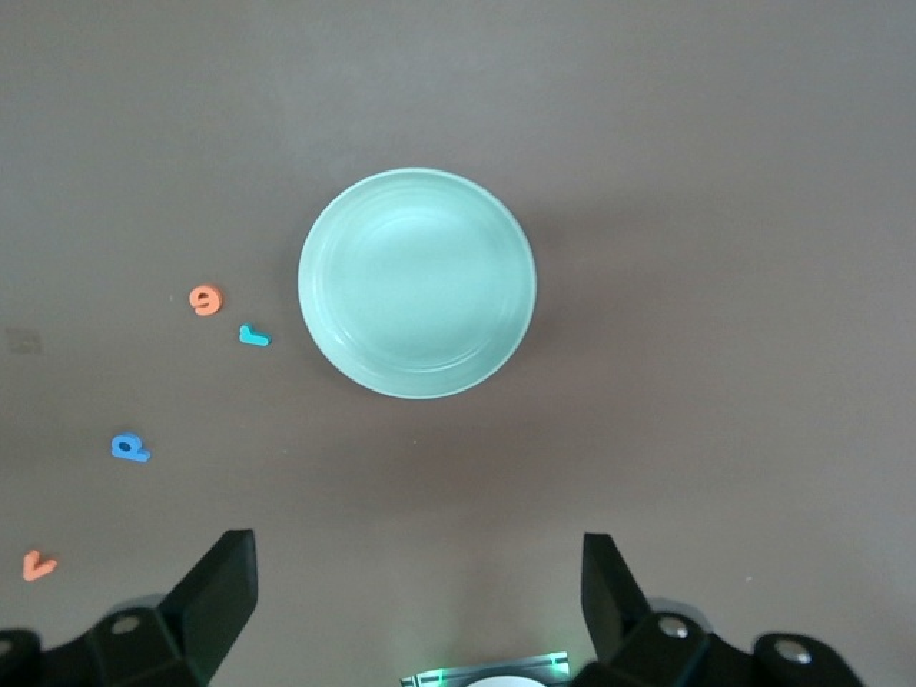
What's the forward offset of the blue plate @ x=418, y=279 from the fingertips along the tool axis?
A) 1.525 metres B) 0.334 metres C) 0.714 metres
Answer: B)
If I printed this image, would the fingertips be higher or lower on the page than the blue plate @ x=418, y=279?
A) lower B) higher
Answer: A)
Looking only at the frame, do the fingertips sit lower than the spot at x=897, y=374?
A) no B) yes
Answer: B)
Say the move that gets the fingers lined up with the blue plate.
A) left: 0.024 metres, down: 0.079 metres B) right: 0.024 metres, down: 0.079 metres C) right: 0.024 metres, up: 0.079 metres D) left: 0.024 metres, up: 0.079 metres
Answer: D)
